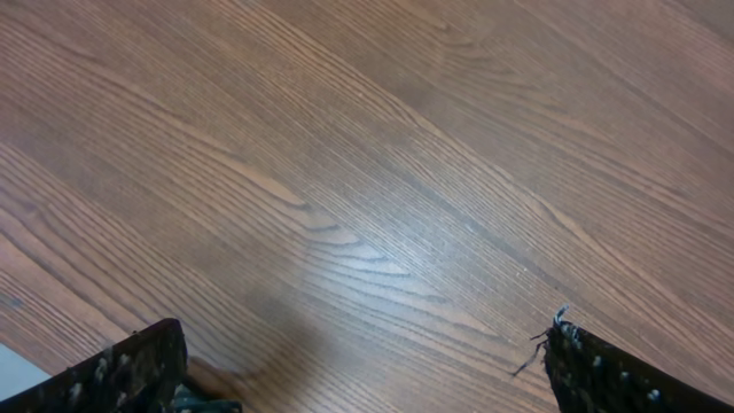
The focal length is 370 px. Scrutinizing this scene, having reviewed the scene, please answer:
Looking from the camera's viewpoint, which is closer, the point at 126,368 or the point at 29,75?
the point at 126,368

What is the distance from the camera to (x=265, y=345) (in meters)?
0.37

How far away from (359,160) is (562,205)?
0.814 feet

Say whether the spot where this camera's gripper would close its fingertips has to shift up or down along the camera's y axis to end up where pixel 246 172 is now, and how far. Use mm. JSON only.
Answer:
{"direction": "up", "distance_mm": 70}

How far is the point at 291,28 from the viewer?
0.43m

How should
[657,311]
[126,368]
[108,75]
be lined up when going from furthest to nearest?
[657,311], [108,75], [126,368]

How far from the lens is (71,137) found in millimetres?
372

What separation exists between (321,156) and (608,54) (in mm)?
408

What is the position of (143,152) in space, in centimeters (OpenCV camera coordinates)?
(-23.1, -5.7, 38.0)

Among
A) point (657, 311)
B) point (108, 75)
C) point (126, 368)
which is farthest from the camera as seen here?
point (657, 311)

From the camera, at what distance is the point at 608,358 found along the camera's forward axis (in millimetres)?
73

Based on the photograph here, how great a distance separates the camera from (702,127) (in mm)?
494

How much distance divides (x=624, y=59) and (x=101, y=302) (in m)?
0.68

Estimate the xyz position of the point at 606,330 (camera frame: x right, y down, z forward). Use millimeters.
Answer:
(273, 142, 424)

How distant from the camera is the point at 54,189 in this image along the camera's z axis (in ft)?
1.19

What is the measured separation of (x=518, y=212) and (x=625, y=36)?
0.30 meters

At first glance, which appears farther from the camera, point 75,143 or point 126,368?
point 75,143

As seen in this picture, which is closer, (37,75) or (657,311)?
(37,75)

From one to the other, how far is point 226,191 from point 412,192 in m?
0.20

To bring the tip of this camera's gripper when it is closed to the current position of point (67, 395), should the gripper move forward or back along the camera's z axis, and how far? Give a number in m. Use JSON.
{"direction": "back", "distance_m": 0.036}

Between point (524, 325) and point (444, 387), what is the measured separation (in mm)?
112

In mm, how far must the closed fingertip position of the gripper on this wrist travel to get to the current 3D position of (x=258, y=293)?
305

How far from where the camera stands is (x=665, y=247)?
1.489ft

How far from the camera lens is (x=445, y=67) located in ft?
1.48

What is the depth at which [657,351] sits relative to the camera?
0.43m

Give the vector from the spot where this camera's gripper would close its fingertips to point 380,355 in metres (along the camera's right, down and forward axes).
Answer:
(0.013, 0.118, 0.287)

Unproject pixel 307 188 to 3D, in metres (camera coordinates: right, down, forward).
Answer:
(-0.065, -0.020, 0.400)
